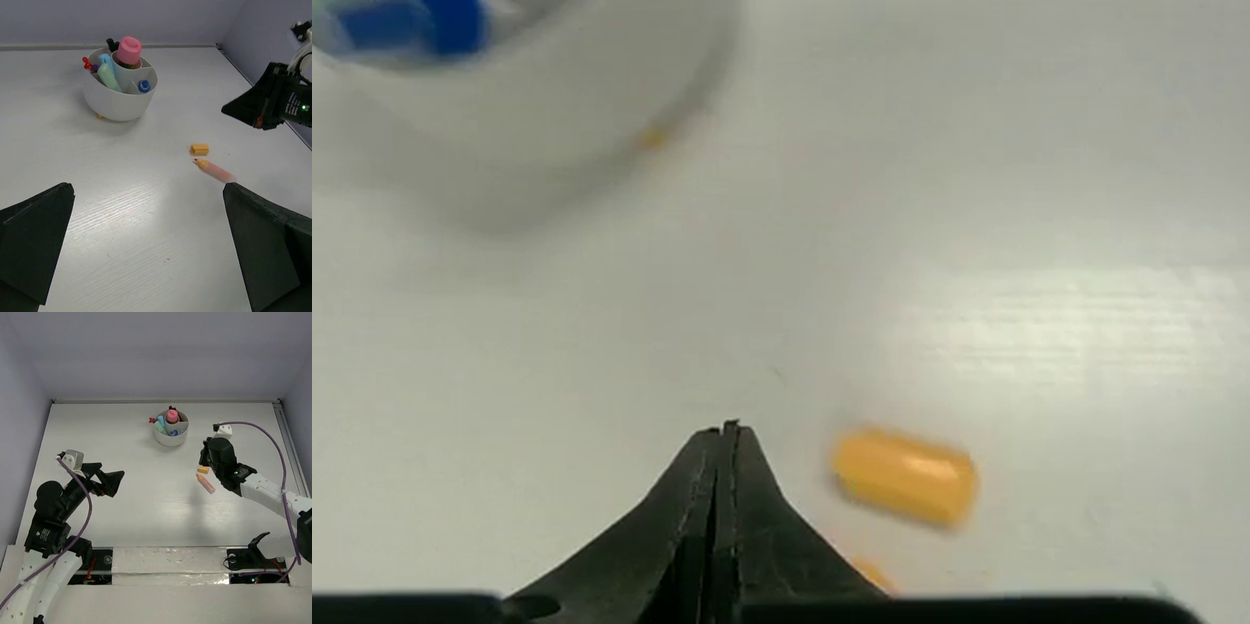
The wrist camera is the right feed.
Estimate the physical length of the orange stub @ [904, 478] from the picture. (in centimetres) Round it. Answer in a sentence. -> I'd put the orange stub @ [904, 478] at 5 centimeters.
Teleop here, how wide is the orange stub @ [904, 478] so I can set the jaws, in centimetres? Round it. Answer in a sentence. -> I'd estimate 3 centimeters.
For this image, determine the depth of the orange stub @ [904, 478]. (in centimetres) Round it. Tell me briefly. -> Approximately 27 centimeters.
